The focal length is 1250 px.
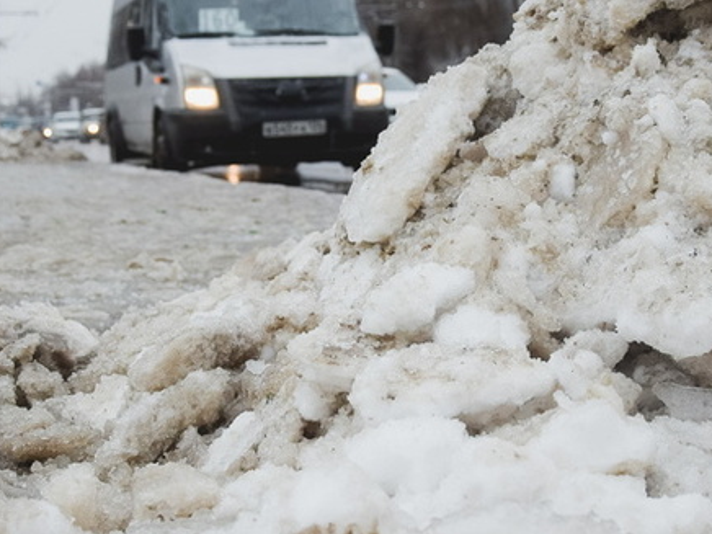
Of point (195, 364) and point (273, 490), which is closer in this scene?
point (273, 490)

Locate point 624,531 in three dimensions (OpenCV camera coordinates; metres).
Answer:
(0.37, 0.37, 1.74)

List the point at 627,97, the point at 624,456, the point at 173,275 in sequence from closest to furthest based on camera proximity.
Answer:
the point at 624,456 < the point at 627,97 < the point at 173,275

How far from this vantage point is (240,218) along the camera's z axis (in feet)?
24.2

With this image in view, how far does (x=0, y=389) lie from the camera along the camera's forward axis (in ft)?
9.53

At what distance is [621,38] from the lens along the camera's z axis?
2.96 meters

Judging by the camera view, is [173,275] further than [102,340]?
Yes

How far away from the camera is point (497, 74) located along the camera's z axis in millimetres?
3228

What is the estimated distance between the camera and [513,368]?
2085 millimetres

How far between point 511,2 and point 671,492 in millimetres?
46582

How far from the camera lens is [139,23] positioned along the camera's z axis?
1376cm

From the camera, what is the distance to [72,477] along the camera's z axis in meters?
2.15

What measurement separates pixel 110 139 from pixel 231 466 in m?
14.2

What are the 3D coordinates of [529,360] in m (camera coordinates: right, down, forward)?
(0.30, 0.16, 2.15)

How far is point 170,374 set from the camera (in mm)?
2572

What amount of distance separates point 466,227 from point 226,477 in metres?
0.73

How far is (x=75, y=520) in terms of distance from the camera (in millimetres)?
2030

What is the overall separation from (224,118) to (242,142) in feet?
0.94

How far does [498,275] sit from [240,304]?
80 cm

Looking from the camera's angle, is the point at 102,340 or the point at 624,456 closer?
the point at 624,456

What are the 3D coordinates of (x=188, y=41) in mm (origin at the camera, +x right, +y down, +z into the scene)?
(-1643, -2210, 12188)

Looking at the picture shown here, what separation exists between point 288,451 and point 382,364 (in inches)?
8.8

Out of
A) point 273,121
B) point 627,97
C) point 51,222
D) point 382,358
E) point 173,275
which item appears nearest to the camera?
point 382,358
